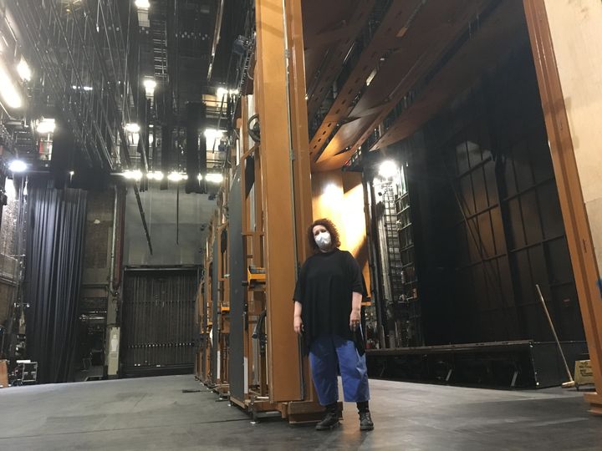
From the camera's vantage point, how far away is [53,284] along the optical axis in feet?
51.0

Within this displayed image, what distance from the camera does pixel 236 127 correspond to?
6094mm

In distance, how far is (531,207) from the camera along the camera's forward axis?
29.3 feet

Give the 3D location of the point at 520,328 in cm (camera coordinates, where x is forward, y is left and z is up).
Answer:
(902, -445, -210)

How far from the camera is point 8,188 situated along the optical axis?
14320 millimetres

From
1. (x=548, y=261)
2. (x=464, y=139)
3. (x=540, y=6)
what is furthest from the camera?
(x=464, y=139)

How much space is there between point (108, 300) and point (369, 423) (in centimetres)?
1561

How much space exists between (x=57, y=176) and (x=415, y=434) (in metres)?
15.1

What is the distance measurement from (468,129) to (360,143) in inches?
105

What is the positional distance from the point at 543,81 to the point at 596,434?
2.45 m

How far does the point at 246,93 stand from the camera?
5211 millimetres

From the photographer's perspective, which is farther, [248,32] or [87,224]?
[87,224]

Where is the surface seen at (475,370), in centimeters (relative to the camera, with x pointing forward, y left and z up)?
(628, -246, -205)

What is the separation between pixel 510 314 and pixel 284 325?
7.73 m

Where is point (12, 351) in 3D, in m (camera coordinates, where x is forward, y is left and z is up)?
(14.19, 9.22, -4.02)

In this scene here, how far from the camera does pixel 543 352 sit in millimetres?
5336

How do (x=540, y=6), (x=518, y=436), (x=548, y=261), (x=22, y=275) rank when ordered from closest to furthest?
(x=518, y=436)
(x=540, y=6)
(x=548, y=261)
(x=22, y=275)

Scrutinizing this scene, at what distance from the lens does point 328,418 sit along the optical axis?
2863 mm

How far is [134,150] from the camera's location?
16.8 meters

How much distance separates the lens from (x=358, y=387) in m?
2.79

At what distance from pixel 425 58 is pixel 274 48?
4.92 m

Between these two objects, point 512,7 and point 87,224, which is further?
point 87,224

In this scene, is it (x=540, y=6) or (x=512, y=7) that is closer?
(x=540, y=6)
